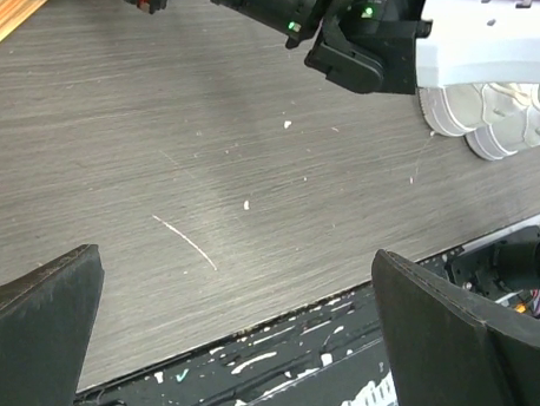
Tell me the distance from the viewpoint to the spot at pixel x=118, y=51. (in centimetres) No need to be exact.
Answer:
around 43cm
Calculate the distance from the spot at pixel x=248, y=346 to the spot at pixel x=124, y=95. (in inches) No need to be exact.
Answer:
around 10in
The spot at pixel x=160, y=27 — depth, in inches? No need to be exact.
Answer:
around 18in
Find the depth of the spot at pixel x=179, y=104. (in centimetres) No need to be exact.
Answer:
around 45cm
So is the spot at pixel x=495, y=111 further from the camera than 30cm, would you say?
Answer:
yep
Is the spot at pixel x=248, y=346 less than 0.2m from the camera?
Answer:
nope
